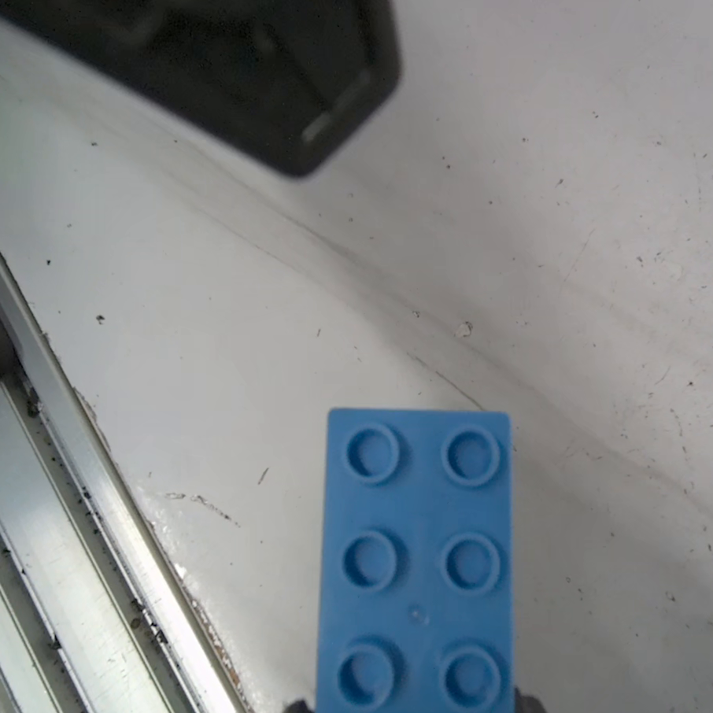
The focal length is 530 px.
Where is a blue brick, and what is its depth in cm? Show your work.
Pixel: (414, 618)
Edges: (319, 626), (512, 629)
Span in the image = sqrt((512 - 319)^2 + (629 - 626)^2) = 193 px
Real span: about 3.1 cm
Distance = focal length * real span / span in the image = 530 * 3.1 / 193 = 8.5 cm
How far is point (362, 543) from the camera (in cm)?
8.9
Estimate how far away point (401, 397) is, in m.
0.20
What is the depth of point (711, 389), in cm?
21.3
